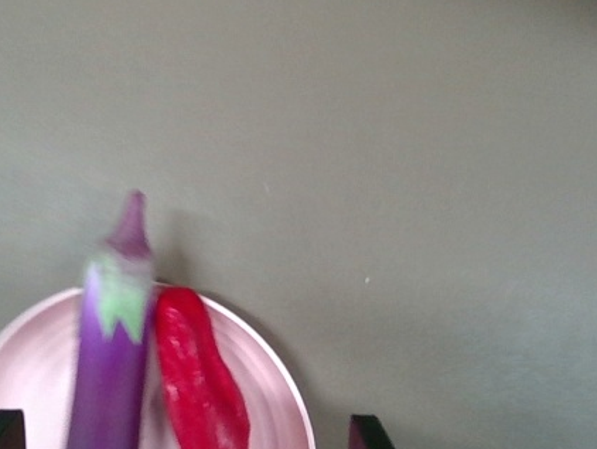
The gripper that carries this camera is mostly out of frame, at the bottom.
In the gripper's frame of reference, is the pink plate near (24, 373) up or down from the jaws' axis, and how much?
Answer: Down: 2.9 cm.
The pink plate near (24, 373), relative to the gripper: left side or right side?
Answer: Left.
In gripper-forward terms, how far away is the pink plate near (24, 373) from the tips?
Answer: Roughly 14.9 cm.
